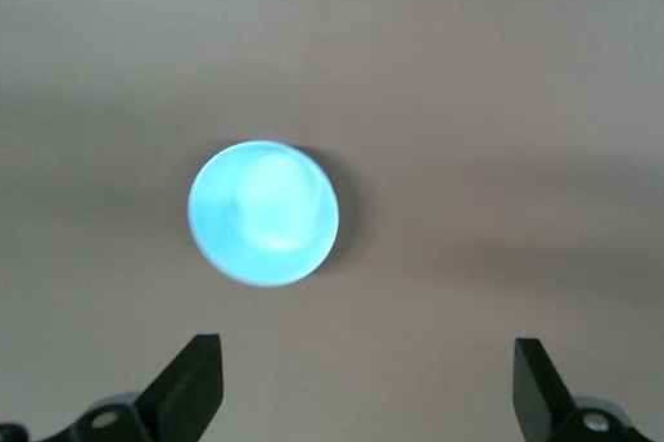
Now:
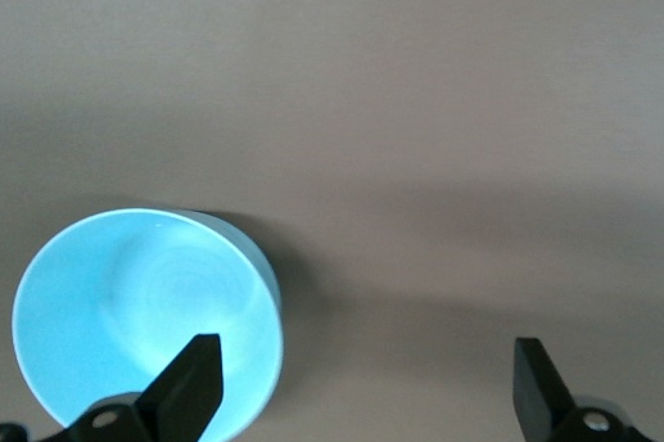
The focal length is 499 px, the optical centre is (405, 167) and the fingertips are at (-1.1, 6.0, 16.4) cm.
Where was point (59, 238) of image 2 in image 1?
[209, 164]
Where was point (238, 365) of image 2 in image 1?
[307, 239]
